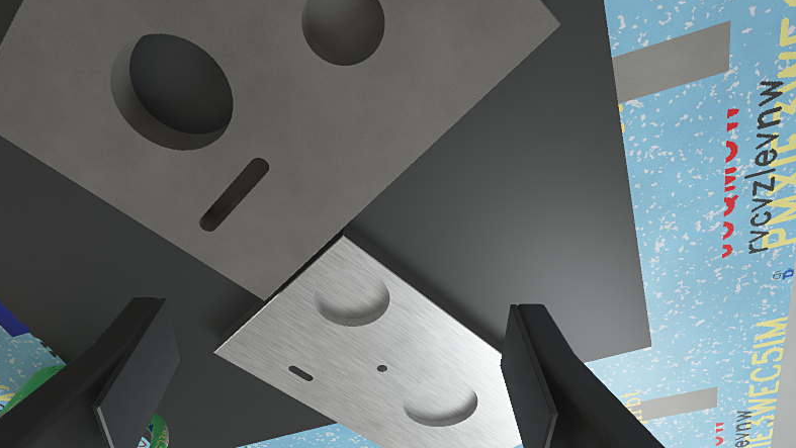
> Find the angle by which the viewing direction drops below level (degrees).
56 degrees
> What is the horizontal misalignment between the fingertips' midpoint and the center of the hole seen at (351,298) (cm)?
8 centimetres
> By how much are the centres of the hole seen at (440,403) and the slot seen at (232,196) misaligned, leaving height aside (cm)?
19 centimetres
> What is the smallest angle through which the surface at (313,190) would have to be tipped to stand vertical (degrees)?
90 degrees
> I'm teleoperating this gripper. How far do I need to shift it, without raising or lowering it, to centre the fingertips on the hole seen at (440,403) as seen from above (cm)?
18 centimetres
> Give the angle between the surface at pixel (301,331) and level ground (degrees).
0 degrees
